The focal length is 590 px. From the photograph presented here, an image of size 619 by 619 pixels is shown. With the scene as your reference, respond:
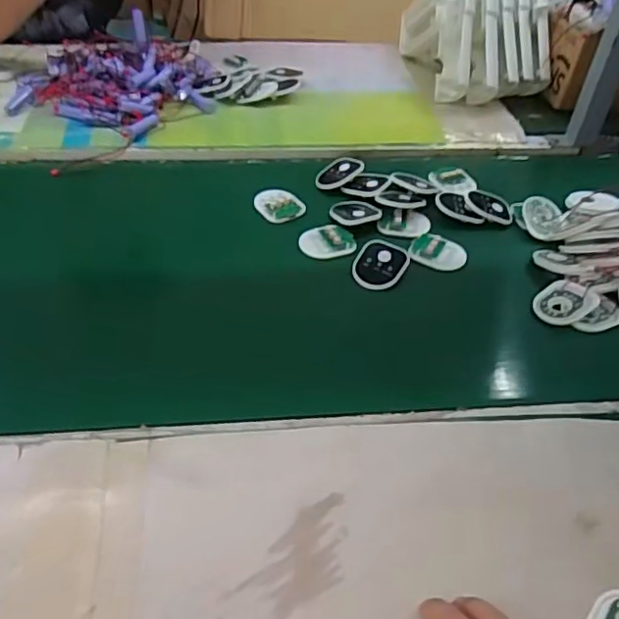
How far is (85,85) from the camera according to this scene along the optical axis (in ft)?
2.517

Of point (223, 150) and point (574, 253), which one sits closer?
point (574, 253)

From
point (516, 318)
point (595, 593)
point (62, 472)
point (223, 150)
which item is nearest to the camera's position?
point (595, 593)

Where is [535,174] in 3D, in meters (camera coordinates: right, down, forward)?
(0.316, -0.190, 0.833)

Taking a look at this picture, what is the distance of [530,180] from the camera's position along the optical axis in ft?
2.703

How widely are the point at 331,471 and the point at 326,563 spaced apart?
0.065 m

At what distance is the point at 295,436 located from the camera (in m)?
0.445

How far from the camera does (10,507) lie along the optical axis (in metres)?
0.398

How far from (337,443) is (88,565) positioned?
0.613ft

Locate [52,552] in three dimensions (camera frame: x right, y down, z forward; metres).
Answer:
(-0.167, 0.158, 0.381)

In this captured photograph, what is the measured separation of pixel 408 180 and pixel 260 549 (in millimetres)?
469

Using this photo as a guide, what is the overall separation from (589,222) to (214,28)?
0.730 m

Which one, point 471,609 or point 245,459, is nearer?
point 471,609

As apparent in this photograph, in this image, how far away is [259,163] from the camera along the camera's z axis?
747 mm

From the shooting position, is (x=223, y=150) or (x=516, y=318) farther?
(x=223, y=150)

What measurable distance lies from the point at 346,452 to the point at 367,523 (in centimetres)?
5.4

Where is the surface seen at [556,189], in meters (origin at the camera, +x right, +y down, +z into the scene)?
(0.355, -0.172, 0.852)

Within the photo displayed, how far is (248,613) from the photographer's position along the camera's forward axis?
1.188 ft

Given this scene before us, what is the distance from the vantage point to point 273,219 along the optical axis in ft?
2.159

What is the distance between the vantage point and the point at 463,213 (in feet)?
2.204

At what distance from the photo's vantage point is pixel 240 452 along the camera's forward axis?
1.422ft

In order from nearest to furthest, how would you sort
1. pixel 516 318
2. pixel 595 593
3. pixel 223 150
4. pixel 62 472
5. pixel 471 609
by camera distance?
pixel 471 609 → pixel 595 593 → pixel 62 472 → pixel 516 318 → pixel 223 150

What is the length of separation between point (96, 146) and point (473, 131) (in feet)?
1.593
